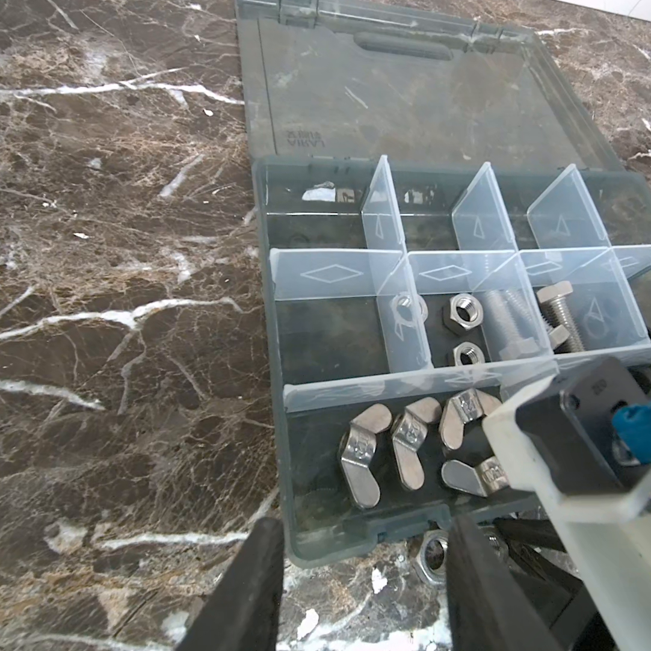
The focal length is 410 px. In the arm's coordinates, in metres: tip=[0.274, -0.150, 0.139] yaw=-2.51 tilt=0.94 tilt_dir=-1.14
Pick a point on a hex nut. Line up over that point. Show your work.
Hex nut: at (432, 555)
Where the gripper would land: (295, 532)
Offset right in the image ≈ 0.074 m
Offset up in the image ≈ -0.012 m
Image right, in the arm's axes = (cos(yaw), sin(yaw)) = (cos(-2.51), sin(-2.51)) = (-0.807, -0.590)
Image up, in the arm's axes = (-sin(yaw), cos(yaw)) = (0.590, -0.807)
Move = offset right · image right + offset up · image up = 0.074 · (-0.807, -0.590) + (-0.012) · (0.590, -0.807) = (-0.067, -0.034) m
New position = tip + move = (0.274, -0.150) + (-0.067, -0.034) = (0.207, -0.184) m
Length of the move = √((-0.067)² + (-0.034)²) = 0.075 m
Lined up to begin with (within 0.02 m)? 0.075 ≥ 0.02, so no
